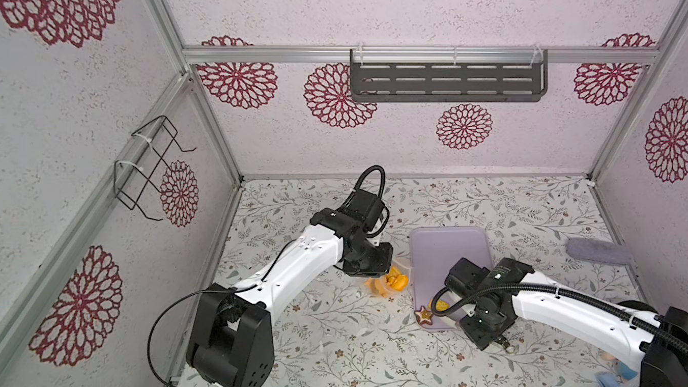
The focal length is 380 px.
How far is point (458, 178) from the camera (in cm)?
124.4
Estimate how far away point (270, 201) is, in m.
1.173
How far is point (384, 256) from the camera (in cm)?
77.4
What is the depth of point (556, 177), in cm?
124.7
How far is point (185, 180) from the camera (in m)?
1.005
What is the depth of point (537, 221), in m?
1.127
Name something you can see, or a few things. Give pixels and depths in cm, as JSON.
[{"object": "grey fabric glasses case", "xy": [592, 250], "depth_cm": 102.0}]
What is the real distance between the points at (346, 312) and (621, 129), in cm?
94.2
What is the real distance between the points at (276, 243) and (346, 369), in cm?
41.8
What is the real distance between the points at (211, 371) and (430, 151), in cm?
91.3
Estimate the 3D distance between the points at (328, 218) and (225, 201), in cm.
75.6
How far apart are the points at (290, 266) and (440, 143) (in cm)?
78.0
